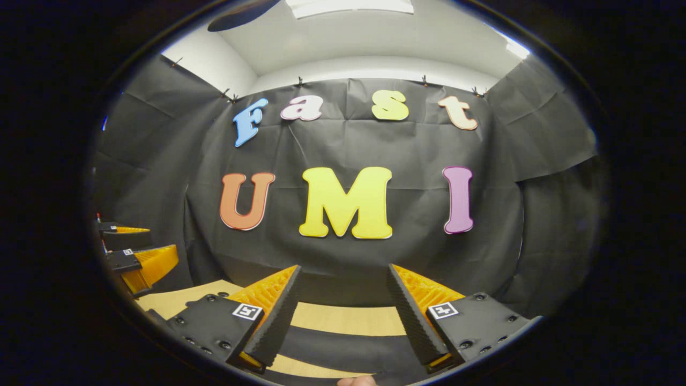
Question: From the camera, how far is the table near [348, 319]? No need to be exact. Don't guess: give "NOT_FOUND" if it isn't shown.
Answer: around 20 inches

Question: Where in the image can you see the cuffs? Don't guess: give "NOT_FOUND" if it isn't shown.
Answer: NOT_FOUND

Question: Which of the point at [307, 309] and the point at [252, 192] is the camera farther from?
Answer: the point at [252, 192]

